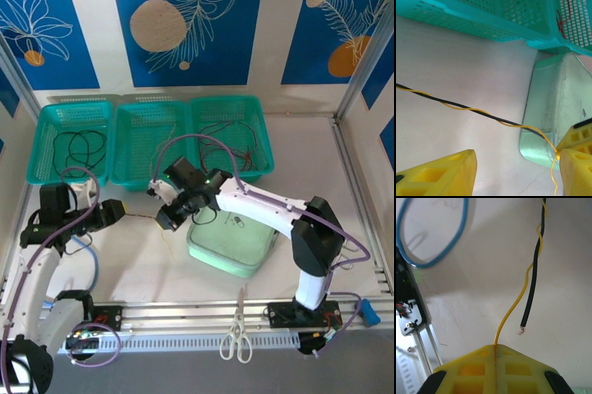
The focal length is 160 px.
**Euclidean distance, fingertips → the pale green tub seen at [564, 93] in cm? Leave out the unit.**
25.4

